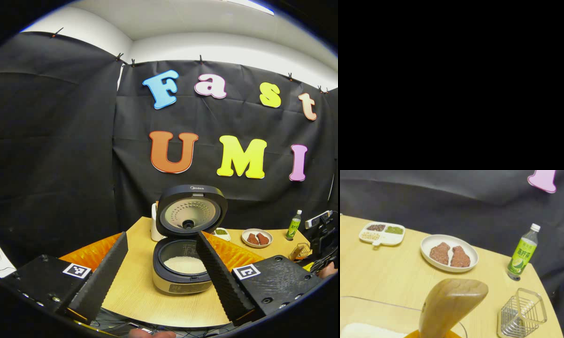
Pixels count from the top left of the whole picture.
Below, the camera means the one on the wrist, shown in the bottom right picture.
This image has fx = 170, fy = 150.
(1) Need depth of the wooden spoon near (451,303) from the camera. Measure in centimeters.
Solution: 8.7
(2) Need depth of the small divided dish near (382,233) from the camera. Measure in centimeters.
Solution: 55.7
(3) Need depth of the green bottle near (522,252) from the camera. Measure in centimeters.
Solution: 52.4
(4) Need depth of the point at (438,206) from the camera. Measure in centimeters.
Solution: 74.1
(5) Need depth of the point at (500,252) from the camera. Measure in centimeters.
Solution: 85.5
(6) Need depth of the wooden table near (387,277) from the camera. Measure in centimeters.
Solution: 39.5
